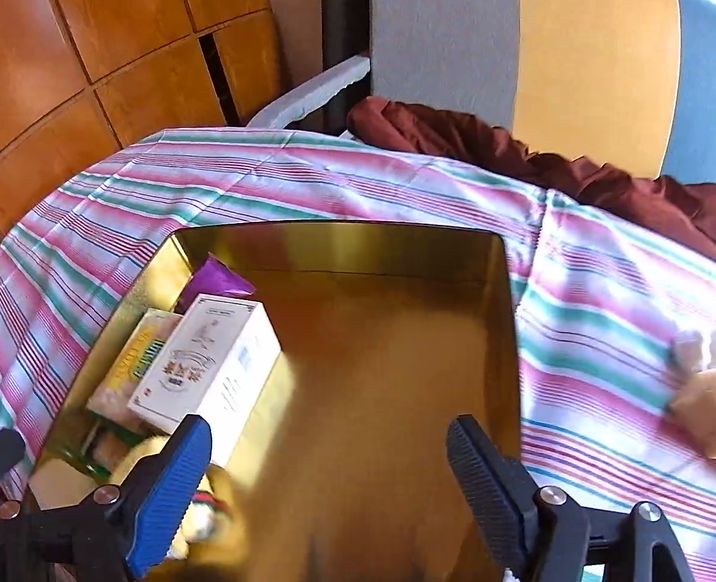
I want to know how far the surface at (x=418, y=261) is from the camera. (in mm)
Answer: 278 millimeters
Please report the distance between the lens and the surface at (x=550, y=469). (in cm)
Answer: 18 centimeters
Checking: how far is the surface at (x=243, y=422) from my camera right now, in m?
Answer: 0.22 meters
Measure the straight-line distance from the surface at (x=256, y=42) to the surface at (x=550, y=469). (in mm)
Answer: 1374 millimeters
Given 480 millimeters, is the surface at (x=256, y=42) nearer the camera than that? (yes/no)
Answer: No
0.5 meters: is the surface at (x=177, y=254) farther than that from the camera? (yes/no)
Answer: No
